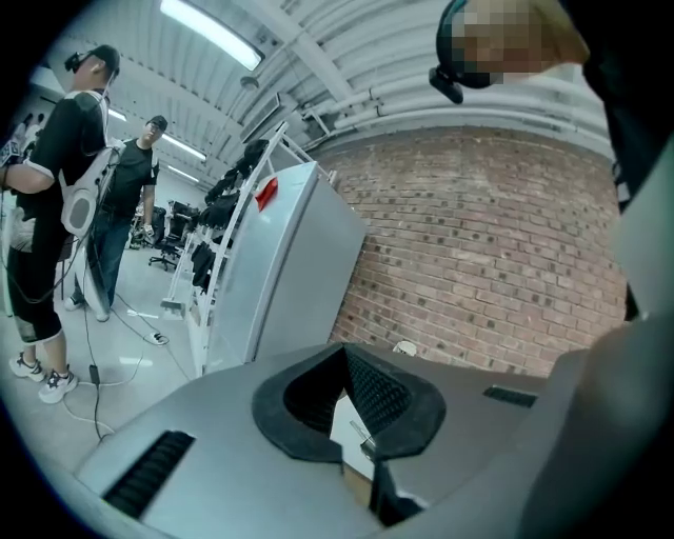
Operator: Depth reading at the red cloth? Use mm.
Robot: 621 mm
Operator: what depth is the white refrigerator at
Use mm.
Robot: 589 mm
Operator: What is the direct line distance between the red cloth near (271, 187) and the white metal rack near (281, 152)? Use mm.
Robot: 600 mm
